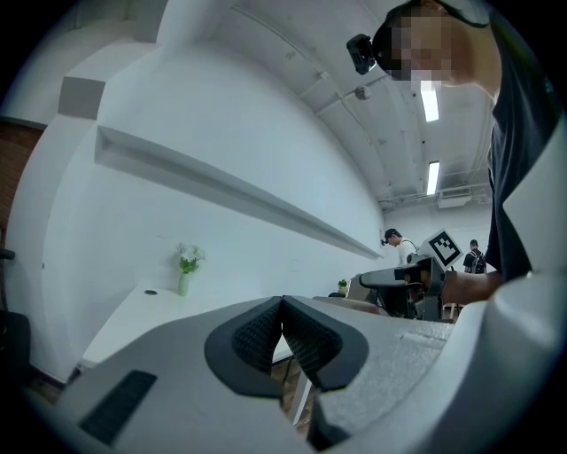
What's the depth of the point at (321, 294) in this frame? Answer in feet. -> 5.0
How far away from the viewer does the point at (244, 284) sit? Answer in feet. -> 3.0
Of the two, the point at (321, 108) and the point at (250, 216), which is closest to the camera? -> point at (250, 216)
